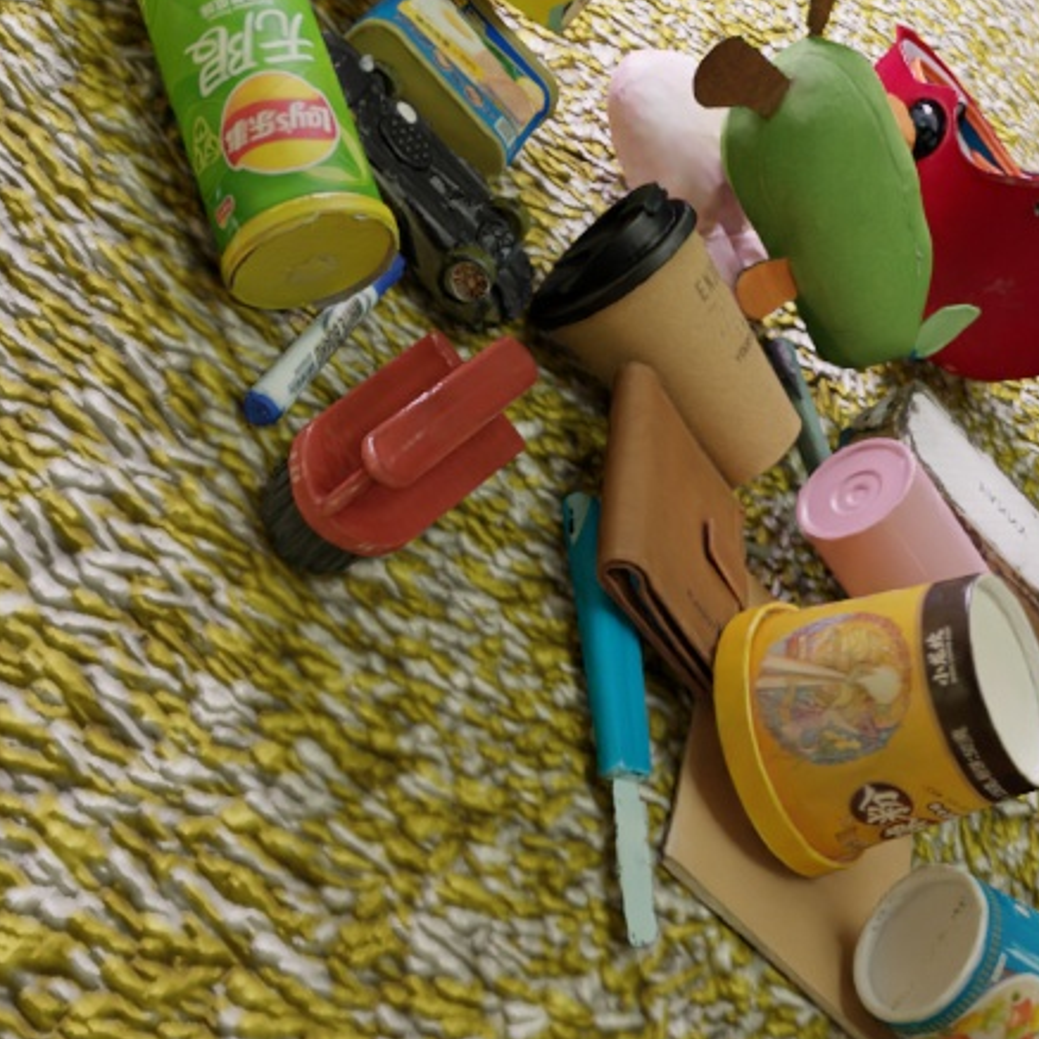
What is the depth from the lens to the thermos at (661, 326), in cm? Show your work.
Edges: (566, 248), (799, 431)
Actual span across the line of sight ≈ 14.2 cm
Apparent span = √((799 − 566)² + (431 − 248)²) = 296 px
Focal length ≈ 2180 px
Distance = focal length × actual span ÷ apparent span = 2180 × 14.2 ÷ 296 = 104.6 cm
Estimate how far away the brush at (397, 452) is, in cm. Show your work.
Edges: (272, 547), (529, 353)
Actual span across the line of sight ≈ 12.4 cm
Apparent span = √((529 − 272)² + (547 − 353)²) = 322 px
Distance = focal length × actual span ÷ apparent span = 2180 × 12.4 ÷ 322 = 84.0 cm
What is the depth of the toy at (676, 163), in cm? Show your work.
Edges: (656, 48), (725, 282)
Actual span across the line of sight ≈ 13.4 cm
Apparent span = √((725 − 656)² + (282 − 48)²) = 244 px
Distance = focal length × actual span ÷ apparent span = 2180 × 13.4 ÷ 244 = 119.7 cm
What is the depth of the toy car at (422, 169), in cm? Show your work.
Edges: (352, 45), (454, 322)
Actual span across the line of sight ≈ 13.2 cm
Apparent span = √((454 − 352)² + (322 − 45)²) = 295 px
Distance = focal length × actual span ÷ apparent span = 2180 × 13.2 ÷ 295 = 97.5 cm
